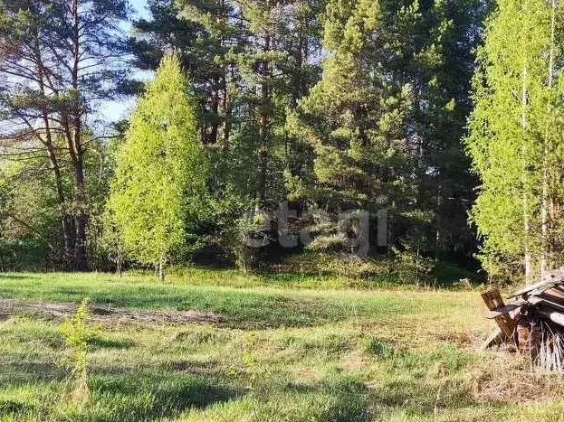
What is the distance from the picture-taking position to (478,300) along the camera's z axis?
732 inches

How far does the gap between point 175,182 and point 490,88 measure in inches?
513

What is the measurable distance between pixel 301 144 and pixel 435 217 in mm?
7560

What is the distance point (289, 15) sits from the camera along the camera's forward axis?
29070 millimetres

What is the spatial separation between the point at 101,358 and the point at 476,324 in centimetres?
822

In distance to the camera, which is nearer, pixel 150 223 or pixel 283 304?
pixel 283 304

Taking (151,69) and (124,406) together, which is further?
(151,69)

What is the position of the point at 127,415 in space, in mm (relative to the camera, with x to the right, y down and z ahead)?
(-1635, 2173, 6103)

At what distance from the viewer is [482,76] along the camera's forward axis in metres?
17.2

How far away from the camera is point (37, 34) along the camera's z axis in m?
26.6

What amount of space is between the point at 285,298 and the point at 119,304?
523 centimetres

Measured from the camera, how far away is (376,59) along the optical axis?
2606cm

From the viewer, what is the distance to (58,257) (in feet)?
107

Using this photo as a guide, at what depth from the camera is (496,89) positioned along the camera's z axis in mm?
16193

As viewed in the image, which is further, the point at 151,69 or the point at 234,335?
the point at 151,69

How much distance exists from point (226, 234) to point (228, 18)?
1176 centimetres

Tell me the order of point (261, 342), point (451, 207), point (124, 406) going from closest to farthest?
point (124, 406) < point (261, 342) < point (451, 207)

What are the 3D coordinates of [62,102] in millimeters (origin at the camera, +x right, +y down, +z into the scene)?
(-9967, -4957, 26665)

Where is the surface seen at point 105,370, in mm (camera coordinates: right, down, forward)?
(-2429, 2205, 7976)

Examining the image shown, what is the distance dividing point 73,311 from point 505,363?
8831 mm

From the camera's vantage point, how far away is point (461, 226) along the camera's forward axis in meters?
27.4

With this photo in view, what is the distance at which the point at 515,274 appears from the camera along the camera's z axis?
1765 cm

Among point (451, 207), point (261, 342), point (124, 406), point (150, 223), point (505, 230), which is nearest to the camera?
point (124, 406)
